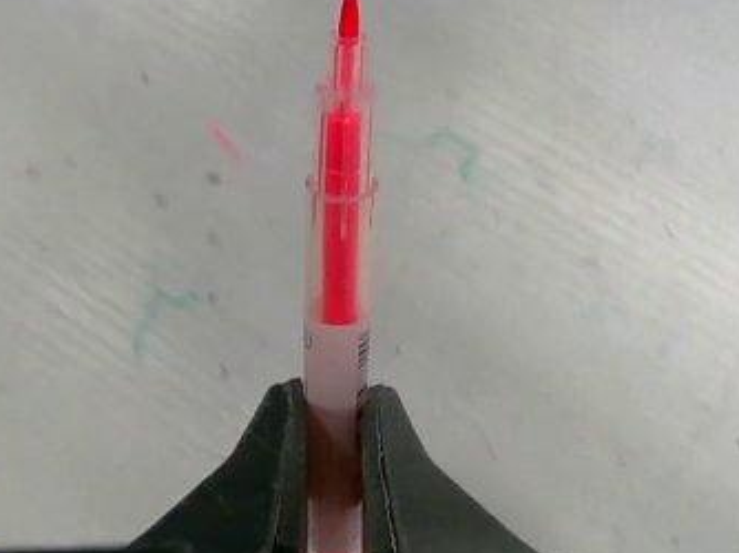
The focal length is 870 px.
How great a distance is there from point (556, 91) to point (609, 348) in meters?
0.07

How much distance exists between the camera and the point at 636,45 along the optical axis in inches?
8.98

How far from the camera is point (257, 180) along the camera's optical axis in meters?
0.23

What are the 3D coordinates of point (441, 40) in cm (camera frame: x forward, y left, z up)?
(23.0, -1.9, 6.2)

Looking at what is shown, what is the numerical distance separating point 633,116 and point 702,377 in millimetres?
70

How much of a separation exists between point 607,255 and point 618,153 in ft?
0.09

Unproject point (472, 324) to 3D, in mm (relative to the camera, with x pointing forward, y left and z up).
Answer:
(231, -27, -12)

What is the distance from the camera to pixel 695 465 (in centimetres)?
22.8

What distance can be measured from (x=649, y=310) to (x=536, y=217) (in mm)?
38

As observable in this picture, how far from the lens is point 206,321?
9.21 inches

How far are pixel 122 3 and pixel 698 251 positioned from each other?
6.58 inches

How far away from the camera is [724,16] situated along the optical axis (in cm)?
22.7

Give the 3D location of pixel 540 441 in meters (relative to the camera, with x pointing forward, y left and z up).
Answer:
(0.230, -0.045, -0.043)

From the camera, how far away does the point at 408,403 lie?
232mm

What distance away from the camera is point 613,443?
229 millimetres

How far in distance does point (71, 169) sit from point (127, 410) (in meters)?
0.07

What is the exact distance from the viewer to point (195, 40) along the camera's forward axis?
0.765 ft

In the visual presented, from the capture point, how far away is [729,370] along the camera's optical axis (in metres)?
0.23
